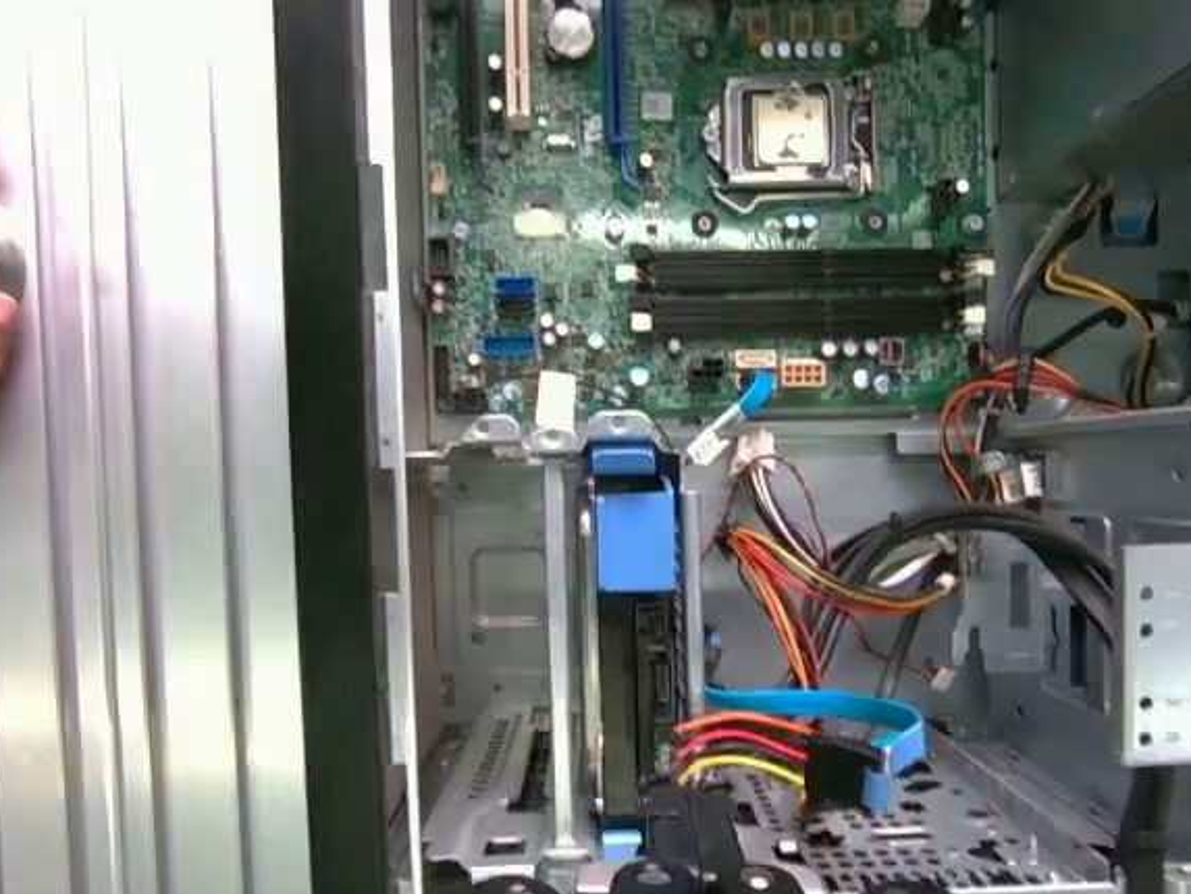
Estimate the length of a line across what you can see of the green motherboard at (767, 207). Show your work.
Actual size ≈ 24.7 cm
Edges: (427, 207), (986, 207)
Size in the image = 986 − 427 = 559 px
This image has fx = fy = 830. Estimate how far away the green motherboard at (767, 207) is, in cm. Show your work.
Depth = focal length × actual size ÷ size in the image = 830 × 24.7 ÷ 559 = 36.7 cm
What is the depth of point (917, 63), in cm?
36.0
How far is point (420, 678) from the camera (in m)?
0.33
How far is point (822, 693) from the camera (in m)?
0.27
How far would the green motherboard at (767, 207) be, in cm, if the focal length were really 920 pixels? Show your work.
Depth = focal length × actual size ÷ size in the image = 920 × 24.7 ÷ 559 = 40.7 cm
